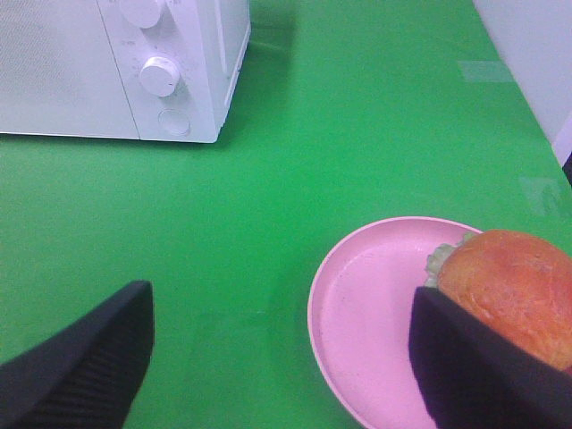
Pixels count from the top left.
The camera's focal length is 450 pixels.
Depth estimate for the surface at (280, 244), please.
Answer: Measured from the camera, the surface at (280, 244) is 44.5 cm away.
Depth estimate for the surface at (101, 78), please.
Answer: Measured from the camera, the surface at (101, 78) is 47.2 cm away.
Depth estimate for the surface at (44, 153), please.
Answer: Measured from the camera, the surface at (44, 153) is 53.8 cm away.
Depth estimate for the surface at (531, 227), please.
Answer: Measured from the camera, the surface at (531, 227) is 46.0 cm away.
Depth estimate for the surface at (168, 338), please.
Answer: Measured from the camera, the surface at (168, 338) is 37.9 cm away.
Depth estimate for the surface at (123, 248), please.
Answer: Measured from the camera, the surface at (123, 248) is 44.2 cm away.
